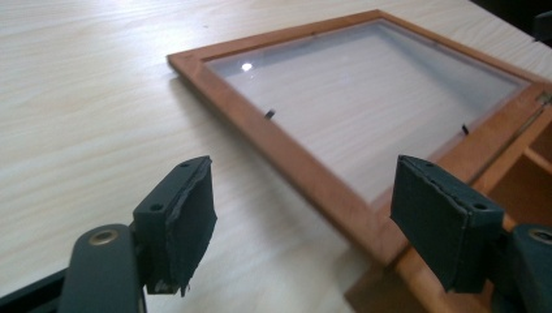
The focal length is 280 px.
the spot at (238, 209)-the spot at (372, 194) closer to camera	The spot at (238, 209).
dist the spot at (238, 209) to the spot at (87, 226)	76 mm.
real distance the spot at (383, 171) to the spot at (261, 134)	98 mm.
